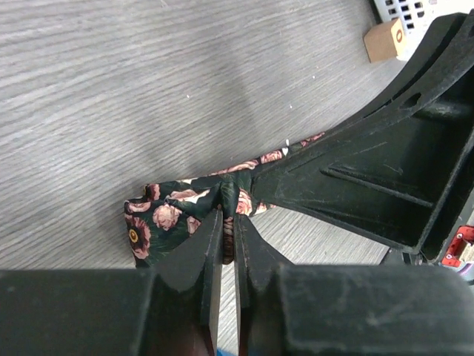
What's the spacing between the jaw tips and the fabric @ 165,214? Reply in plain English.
The Euclidean distance from the gripper fingertips to the fabric @ 165,214 is 1.1 in.
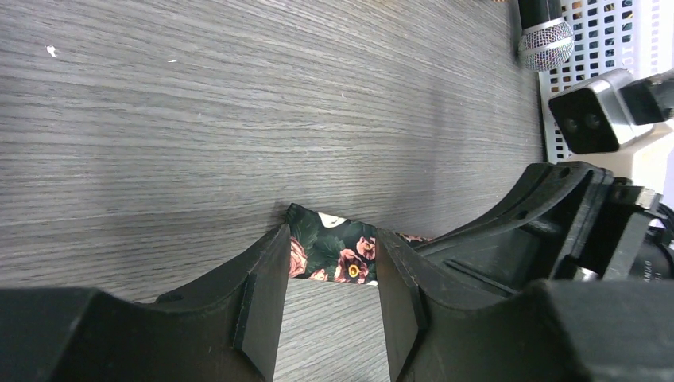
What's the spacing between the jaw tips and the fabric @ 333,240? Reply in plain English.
The Euclidean distance from the gripper fingertips to the fabric @ 333,240 is 1.2 in.
